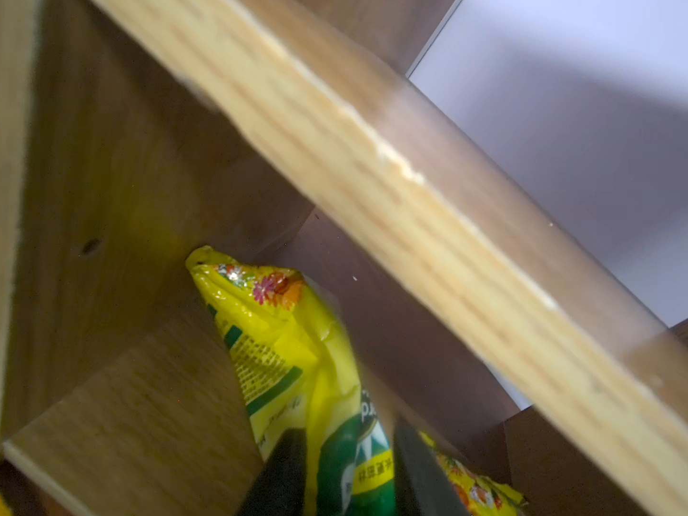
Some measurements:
Question: checking depth order, the spot at column 307, row 322 or the spot at column 69, row 62 nearer the camera?
Answer: spot at column 69, row 62

Question: Order the spot at column 639, row 224 and the spot at column 472, row 69 by distance to the camera: which is closest?
Answer: spot at column 639, row 224

Question: What margin of depth does the spot at column 135, row 490 have over the spot at column 23, row 270? Give it in cm. Roughly is fine. Digits only.
Answer: 5

Question: Distance, the spot at column 23, row 270 to the spot at column 472, row 69? Give it in cm. Roughly is fine. Digits only.
Answer: 50

Question: distance camera the spot at column 193, row 206
Give it in cm. Roughly is fine. Digits only.
Answer: 12

Question: how far between the spot at column 193, row 206 and the spot at column 69, row 62
Give it in cm. Roughly is fine. Digits only.
Answer: 7

Question: What's the 3D distance the spot at column 135, row 490 to the spot at column 639, row 224? Give it in cm. Roughly is fine. Digits only.
Answer: 49

